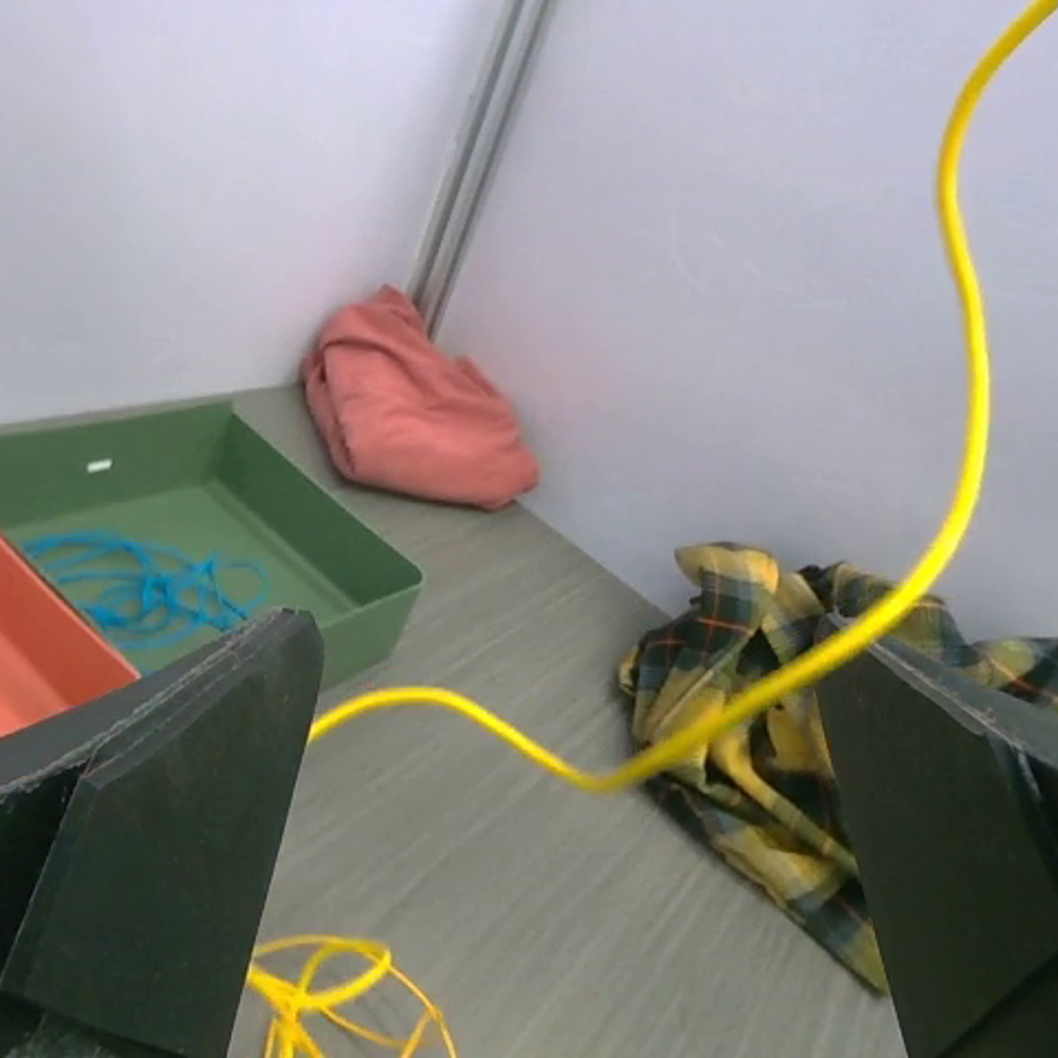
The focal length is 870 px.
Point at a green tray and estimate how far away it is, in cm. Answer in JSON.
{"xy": [184, 479], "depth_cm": 58.0}
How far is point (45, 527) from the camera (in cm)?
50.5
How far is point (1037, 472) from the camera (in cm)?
59.6
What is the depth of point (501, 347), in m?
0.798
